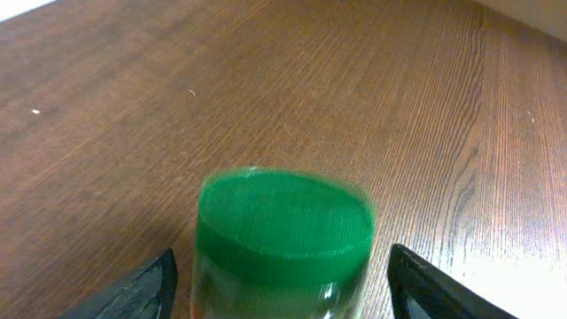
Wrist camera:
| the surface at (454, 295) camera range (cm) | 6.6 |
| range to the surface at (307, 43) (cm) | 32.6 |
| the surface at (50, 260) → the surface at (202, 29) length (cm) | 24.3 |
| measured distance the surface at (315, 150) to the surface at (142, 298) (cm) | 18.4 |
